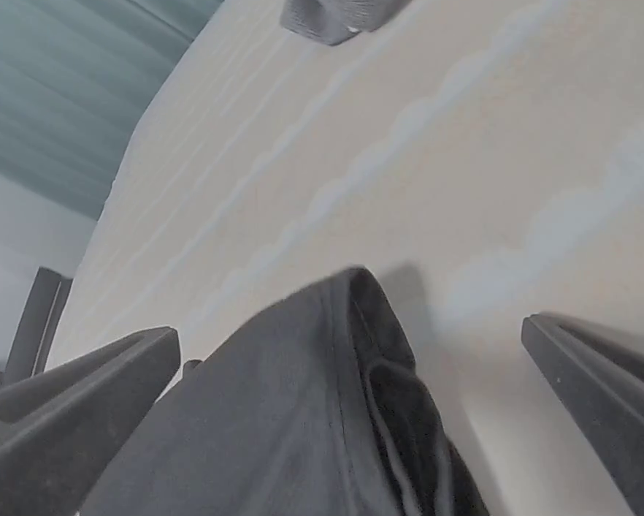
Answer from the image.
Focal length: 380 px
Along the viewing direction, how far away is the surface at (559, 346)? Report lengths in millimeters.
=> Looks like 76mm.
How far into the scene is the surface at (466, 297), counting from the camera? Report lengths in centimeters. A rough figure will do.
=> The camera is 11cm from the surface at (466, 297).
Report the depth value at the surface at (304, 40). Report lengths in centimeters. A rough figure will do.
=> Close to 28cm.
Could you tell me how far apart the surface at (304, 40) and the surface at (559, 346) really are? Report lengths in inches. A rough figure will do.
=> About 12in apart.
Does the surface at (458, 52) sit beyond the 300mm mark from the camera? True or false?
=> false
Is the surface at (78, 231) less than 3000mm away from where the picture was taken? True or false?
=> true
